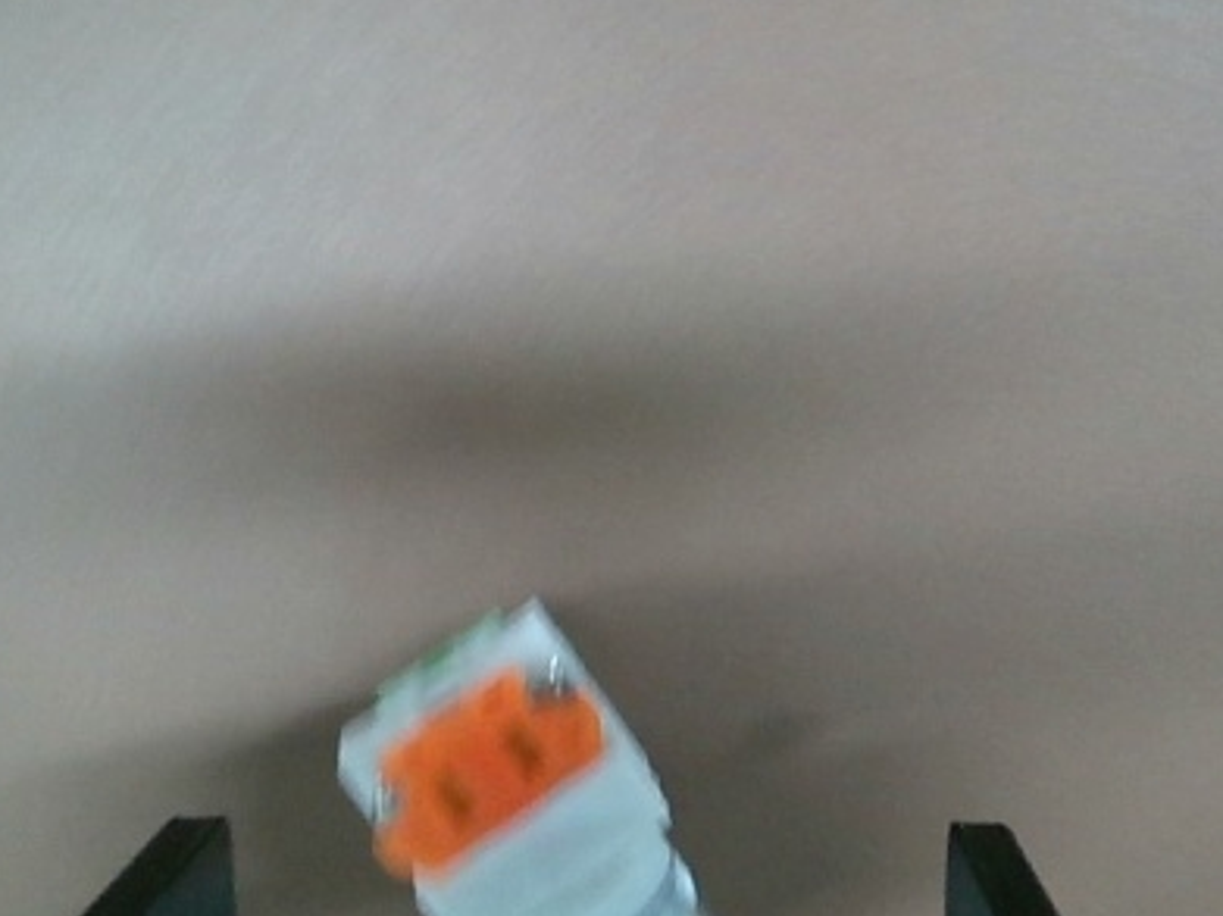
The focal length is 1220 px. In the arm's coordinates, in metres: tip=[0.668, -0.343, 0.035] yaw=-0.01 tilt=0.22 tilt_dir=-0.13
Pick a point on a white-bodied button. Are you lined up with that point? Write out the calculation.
White-bodied button: pixel (511, 811)
Going straight down, the gripper lands at: (571, 781)
Error right in the picture ≈ -0.010 m
Error up in the picture ≈ -0.003 m
Picture right, in the arm's axes = (cos(yaw), sin(yaw)) = (cos(-0.01), sin(-0.01)) = (1.000, -0.010)
Picture up, in the arm's axes = (-sin(yaw), cos(yaw)) = (0.010, 1.000)
Move = error right · picture right + error up · picture up = -0.010 · (1.000, -0.010) + (-0.003) · (0.010, 1.000) = (-0.010, -0.003) m
Goal = tip + move = (0.668, -0.343) + (-0.010, -0.003) = (0.658, -0.346) m
Length of the move = √((-0.010)² + (-0.003)²) = 0.010 m
Lined up (within 0.02 m)? 0.010 < 0.02, so yes
